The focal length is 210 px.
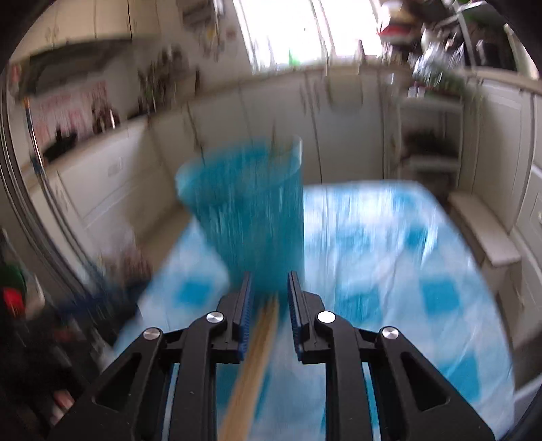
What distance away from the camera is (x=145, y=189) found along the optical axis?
122.7cm

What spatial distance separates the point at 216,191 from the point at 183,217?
4.565 ft

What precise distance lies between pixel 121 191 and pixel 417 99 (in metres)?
1.610

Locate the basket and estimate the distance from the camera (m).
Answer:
(251,210), 0.197 m

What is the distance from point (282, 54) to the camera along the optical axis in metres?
1.218

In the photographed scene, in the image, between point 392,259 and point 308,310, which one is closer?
point 308,310

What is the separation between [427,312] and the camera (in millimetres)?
184

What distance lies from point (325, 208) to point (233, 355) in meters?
0.367

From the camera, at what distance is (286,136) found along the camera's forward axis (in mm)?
1097

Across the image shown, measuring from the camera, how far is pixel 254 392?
0.537ft

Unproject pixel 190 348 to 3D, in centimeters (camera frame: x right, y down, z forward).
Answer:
(-2.8, 4.2, 6.0)

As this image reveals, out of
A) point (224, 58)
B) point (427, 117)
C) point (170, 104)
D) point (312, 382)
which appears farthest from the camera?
point (170, 104)

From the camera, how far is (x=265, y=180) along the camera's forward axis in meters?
0.187

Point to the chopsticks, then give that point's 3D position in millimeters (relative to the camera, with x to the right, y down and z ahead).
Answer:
[257,356], at (-15, 142, 199)

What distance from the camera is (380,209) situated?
362 millimetres

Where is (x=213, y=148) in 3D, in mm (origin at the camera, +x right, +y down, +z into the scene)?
(-374, -513, 1249)

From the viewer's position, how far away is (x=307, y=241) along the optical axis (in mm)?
339

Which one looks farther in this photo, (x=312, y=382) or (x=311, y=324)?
(x=312, y=382)

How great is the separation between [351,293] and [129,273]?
106.2cm
